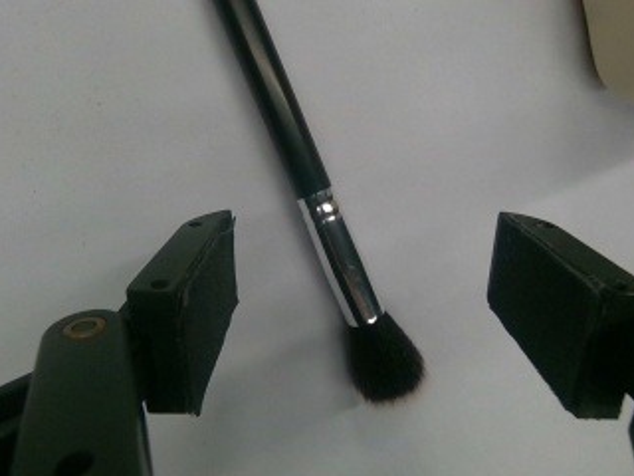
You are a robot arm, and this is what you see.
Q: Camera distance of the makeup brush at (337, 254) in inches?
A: Around 5.4 inches.
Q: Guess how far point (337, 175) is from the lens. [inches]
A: Around 5.8 inches.
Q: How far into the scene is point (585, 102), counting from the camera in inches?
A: Around 6.8 inches.
